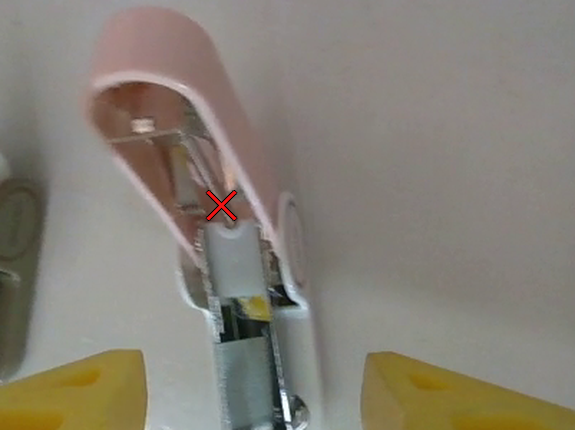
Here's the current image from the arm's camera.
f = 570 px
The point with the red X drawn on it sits 4.0 centimeters from the gripper's fingertips.
